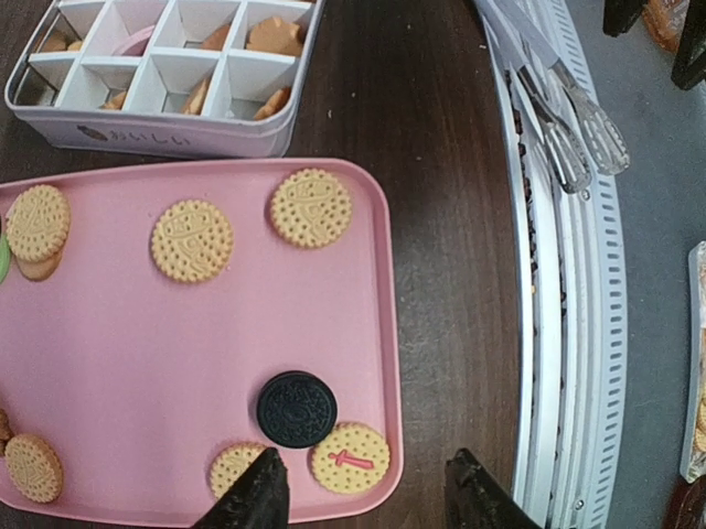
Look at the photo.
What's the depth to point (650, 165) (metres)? 0.308 m
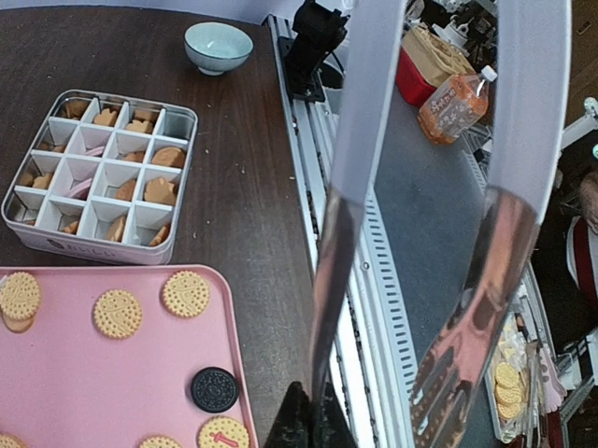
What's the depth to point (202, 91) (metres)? 0.427 m
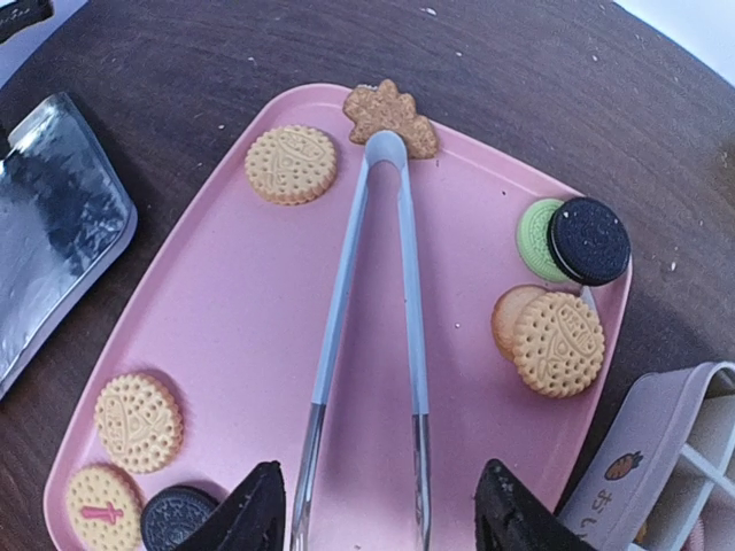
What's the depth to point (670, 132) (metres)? 0.230 m
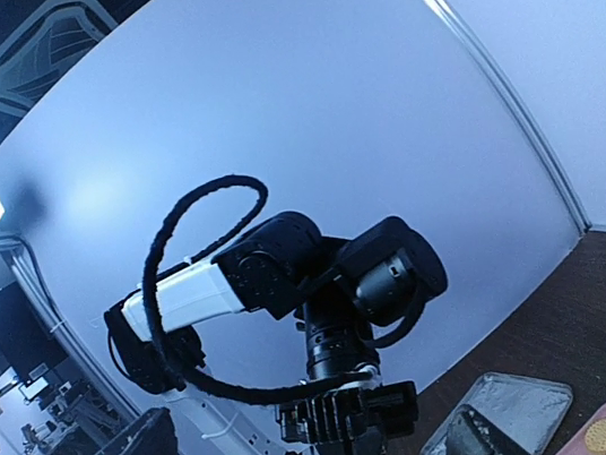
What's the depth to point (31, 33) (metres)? 1.567 m
